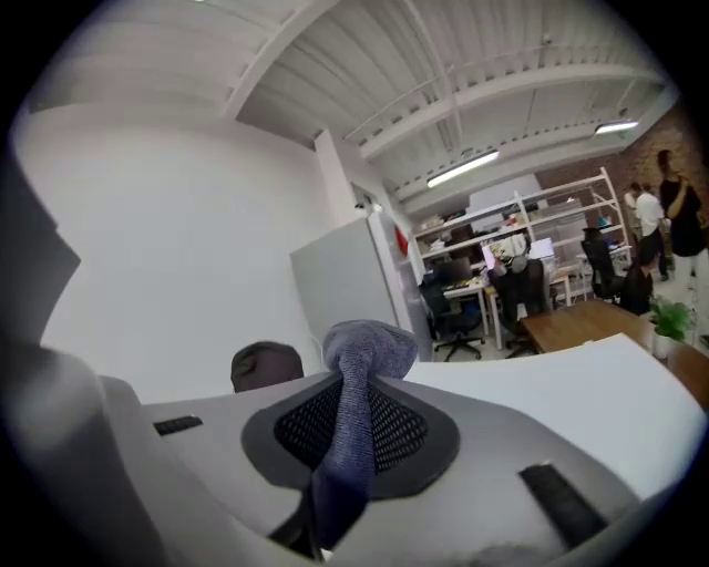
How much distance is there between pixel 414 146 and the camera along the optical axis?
76.27 inches

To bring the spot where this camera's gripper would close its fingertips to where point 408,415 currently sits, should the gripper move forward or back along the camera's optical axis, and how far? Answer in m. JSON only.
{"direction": "back", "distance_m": 0.041}

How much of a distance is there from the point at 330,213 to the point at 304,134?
101.3cm

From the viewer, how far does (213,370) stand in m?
0.538

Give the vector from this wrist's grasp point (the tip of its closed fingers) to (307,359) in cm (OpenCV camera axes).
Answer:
(-27.1, 37.8, 79.5)

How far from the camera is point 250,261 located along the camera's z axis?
2.626ft

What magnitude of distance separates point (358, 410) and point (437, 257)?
11.420 feet

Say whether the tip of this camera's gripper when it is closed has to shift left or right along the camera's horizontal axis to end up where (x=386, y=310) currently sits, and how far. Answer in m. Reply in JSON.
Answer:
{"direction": "right", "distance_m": 0.134}

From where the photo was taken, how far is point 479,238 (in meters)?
2.306

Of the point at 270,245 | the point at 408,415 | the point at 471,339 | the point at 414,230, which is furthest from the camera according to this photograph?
the point at 414,230

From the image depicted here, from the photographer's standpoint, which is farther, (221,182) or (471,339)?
(471,339)

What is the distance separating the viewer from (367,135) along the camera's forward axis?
162.8 centimetres

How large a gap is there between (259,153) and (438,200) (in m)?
3.236

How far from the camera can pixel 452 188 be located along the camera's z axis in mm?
2800

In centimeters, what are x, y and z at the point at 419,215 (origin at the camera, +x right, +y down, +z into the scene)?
(145.3, -158.9, 352.3)

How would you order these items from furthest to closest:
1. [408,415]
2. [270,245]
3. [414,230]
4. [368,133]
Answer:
[414,230], [368,133], [270,245], [408,415]

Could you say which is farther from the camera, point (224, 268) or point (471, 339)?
point (471, 339)

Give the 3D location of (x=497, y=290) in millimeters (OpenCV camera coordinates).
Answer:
(1365, 55, 1322)

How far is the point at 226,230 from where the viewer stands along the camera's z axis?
0.722 m

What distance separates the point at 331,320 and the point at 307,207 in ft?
3.007

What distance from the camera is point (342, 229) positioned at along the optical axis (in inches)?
28.45

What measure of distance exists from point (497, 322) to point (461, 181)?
2744 mm

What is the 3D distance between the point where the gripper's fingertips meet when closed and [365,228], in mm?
639

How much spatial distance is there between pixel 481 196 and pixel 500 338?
2985mm

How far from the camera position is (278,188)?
1.038 meters

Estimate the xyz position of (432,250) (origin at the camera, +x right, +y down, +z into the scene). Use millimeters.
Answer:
(1450, -643, 2958)

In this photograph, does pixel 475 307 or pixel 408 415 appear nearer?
pixel 408 415
